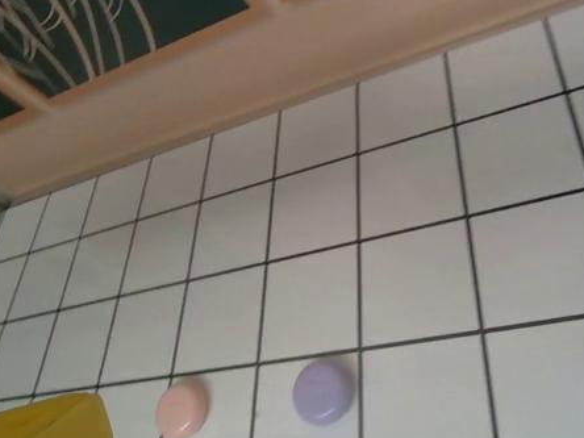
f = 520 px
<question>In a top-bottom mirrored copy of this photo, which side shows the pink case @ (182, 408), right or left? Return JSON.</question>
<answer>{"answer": "left"}</answer>
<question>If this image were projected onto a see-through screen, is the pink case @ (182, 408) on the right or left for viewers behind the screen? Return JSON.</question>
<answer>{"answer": "right"}</answer>
